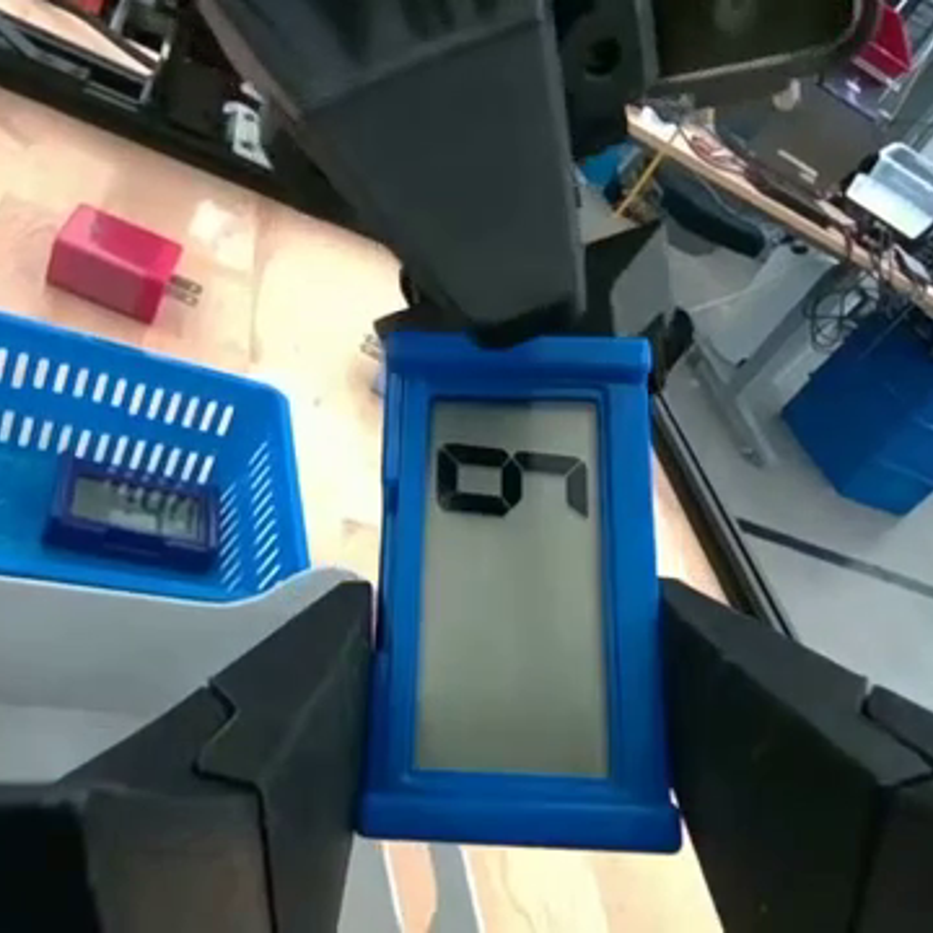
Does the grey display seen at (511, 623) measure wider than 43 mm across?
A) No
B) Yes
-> A
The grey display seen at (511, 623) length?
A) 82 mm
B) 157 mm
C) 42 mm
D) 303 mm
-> C
